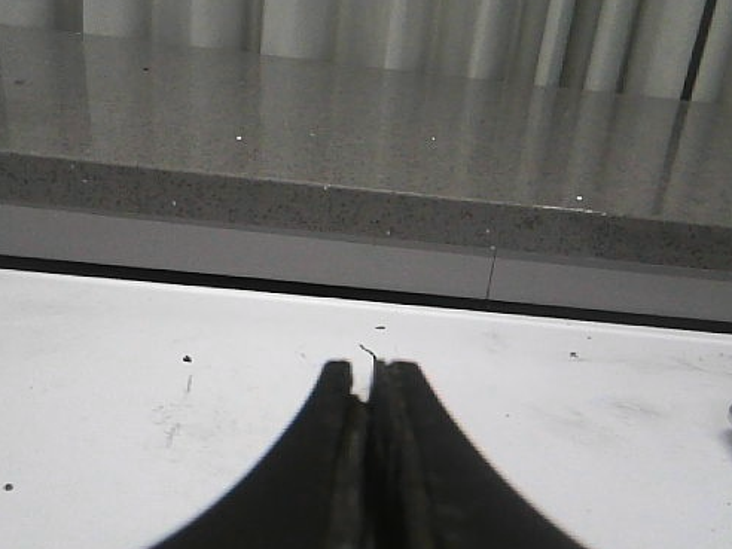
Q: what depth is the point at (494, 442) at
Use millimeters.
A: 441 mm
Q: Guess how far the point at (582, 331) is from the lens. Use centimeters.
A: 58.2 cm
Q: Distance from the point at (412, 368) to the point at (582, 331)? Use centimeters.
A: 49.8 cm
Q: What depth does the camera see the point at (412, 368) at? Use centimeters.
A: 11.4 cm
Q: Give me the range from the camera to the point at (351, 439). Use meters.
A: 0.088 m
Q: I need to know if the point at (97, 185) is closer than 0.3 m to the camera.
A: no
